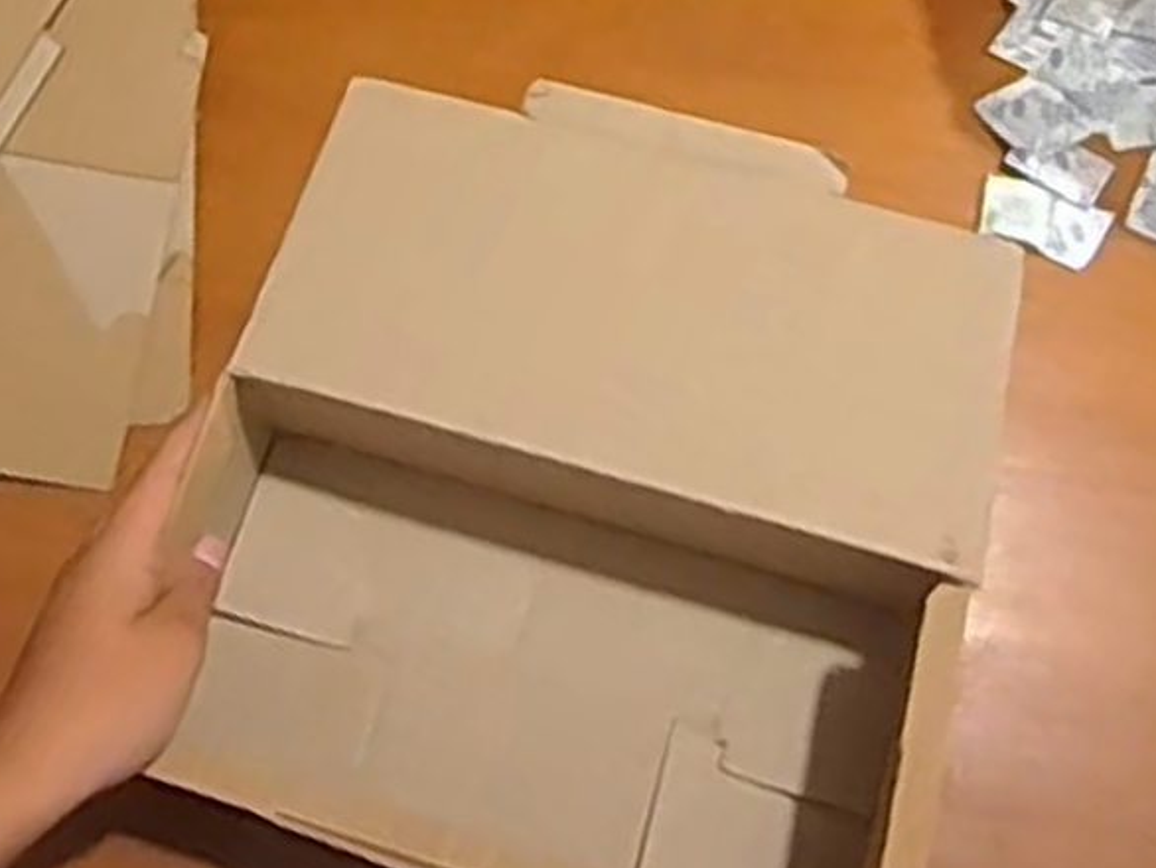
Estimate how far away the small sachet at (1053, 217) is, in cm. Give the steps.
Edge pixels: (981, 199), (1102, 245)
Actual span ~ 5.5 cm
Span in the image = sqrt((1102 - 981)**2 + (245 - 199)**2) = 129 px
Focal length ~ 1490 px
Depth = focal length * actual span / span in the image = 1490 * 5.5 / 129 = 63.5 cm
